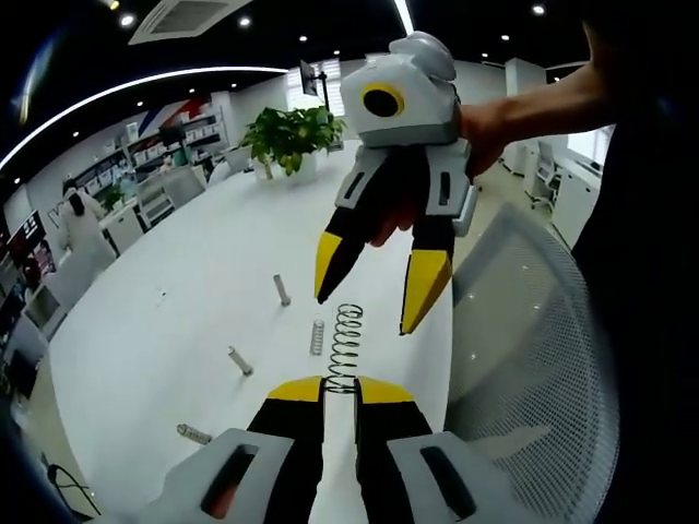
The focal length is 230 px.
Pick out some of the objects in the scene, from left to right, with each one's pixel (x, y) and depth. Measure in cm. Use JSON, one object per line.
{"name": "black monitor", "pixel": [175, 133], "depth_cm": 260.0}
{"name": "small metal spring", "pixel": [187, 431], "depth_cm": 16.0}
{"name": "metal bolt", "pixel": [246, 368], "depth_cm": 26.6}
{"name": "green potted plant", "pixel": [291, 140], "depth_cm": 69.8}
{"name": "black monitor", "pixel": [306, 78], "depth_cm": 151.5}
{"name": "small metal spring", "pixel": [318, 329], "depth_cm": 32.1}
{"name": "white cabinet", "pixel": [512, 154], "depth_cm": 314.5}

